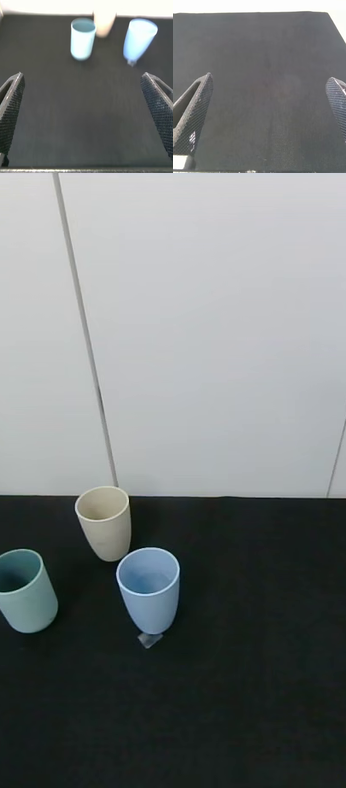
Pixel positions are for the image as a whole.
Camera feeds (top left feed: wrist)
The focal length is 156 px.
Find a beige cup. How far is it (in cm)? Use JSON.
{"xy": [105, 23], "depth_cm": 53.2}
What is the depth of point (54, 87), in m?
0.425
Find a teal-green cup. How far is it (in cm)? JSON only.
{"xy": [82, 39], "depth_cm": 43.6}
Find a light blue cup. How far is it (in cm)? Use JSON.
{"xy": [138, 39], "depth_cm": 42.5}
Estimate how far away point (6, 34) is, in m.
0.581
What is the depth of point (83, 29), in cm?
47.0
